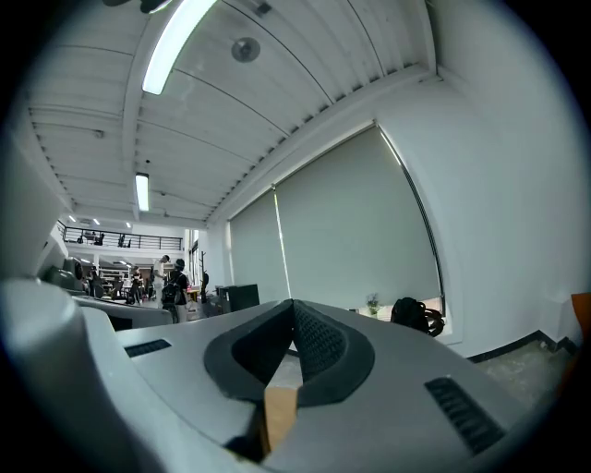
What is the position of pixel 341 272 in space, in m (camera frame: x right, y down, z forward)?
(0.498, 0.439, 1.431)

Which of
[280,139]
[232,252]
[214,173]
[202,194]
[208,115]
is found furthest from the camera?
[232,252]

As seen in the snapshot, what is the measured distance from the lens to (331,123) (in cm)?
139.7

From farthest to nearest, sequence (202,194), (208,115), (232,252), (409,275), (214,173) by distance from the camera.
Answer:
1. (232,252)
2. (202,194)
3. (214,173)
4. (208,115)
5. (409,275)

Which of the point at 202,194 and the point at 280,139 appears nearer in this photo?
the point at 280,139

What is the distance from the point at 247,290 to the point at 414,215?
1.98 m

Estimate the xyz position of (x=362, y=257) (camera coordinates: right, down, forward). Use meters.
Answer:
(0.675, 0.249, 1.304)

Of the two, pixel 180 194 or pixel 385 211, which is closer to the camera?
pixel 385 211

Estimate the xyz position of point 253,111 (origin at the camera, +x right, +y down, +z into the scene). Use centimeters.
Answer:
(-47.4, -138.1, 125.4)

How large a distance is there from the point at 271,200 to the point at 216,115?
144.0 cm

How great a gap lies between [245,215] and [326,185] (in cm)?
183.3

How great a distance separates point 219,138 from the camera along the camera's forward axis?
1.47m

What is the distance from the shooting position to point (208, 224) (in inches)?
143.54

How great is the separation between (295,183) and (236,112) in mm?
1188

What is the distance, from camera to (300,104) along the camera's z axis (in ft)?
4.21

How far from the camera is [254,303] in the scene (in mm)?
1632

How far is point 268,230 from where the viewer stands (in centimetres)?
225.0

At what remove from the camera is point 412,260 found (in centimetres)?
100.9

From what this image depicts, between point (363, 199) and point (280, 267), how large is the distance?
1.44 metres

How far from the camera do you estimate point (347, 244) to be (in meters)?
1.41

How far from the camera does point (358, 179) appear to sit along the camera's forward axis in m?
1.38

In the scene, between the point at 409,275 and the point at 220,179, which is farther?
the point at 220,179

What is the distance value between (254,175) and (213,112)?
113.7cm
